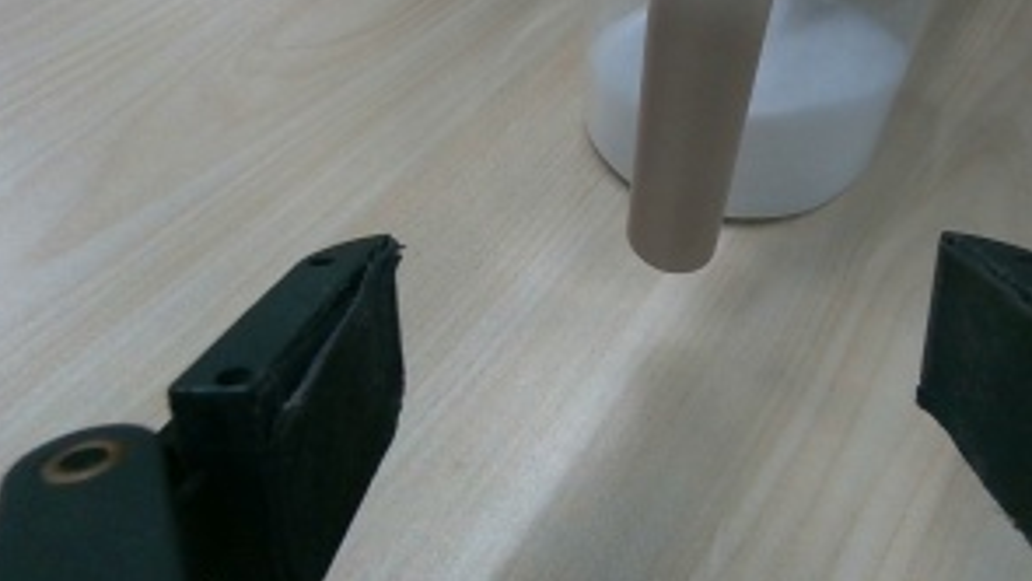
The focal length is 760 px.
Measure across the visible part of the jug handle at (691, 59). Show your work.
Real size: about 1.8 cm
Endpoints: (646, 46), (753, 78)
Size in the image = sqrt((753 - 646)^2 + (78 - 46)^2) = 112 px
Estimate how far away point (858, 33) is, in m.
0.15
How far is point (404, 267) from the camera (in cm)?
18.0
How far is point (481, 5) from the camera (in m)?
0.25
